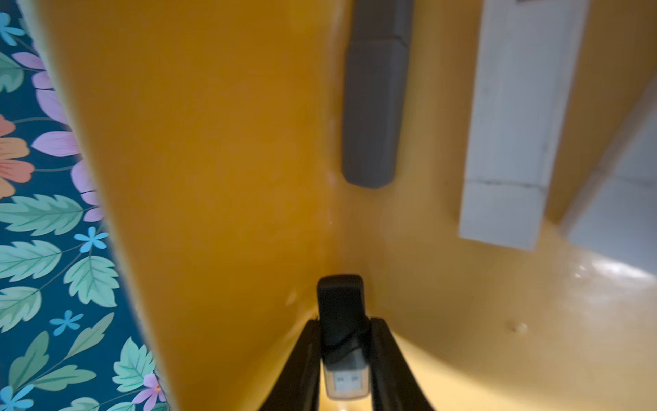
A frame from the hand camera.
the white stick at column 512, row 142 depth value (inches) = 2.1
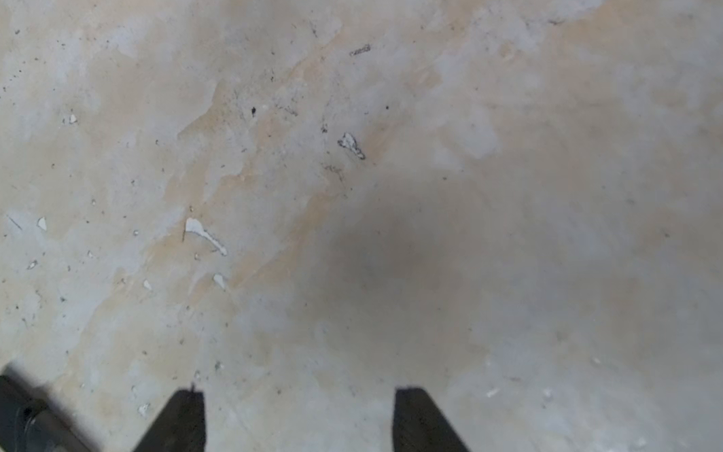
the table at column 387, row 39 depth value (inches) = 6.6
